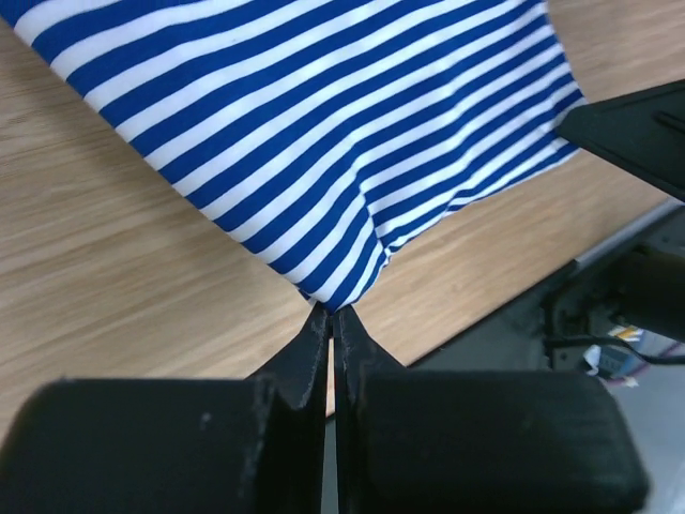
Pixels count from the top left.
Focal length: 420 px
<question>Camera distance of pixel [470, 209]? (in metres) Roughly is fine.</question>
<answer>around 0.24 m</answer>
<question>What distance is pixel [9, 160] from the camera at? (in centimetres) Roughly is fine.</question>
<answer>around 13 cm</answer>
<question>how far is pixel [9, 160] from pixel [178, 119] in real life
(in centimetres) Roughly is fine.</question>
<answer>around 5 cm</answer>
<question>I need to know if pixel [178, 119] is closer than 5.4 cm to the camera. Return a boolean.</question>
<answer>false</answer>
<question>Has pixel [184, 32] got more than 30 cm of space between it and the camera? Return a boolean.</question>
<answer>false</answer>
